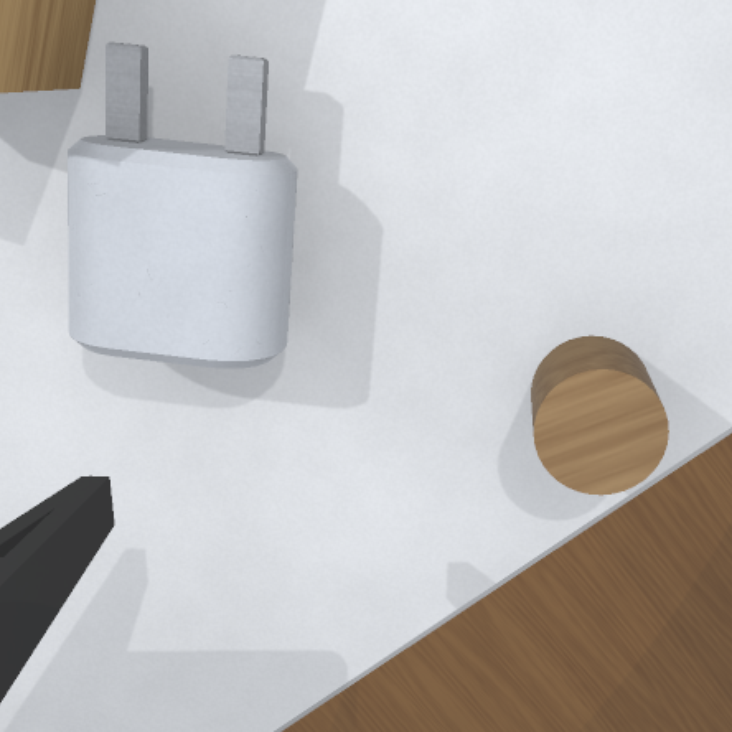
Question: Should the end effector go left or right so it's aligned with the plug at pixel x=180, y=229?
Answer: Left.

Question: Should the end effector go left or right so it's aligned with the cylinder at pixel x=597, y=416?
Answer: Right.

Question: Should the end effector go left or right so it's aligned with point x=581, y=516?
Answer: Right.

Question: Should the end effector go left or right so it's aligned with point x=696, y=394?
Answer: Right.

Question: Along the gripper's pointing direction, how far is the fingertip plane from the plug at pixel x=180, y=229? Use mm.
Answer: 36mm from the fingertips.

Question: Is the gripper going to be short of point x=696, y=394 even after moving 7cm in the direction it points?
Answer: nope

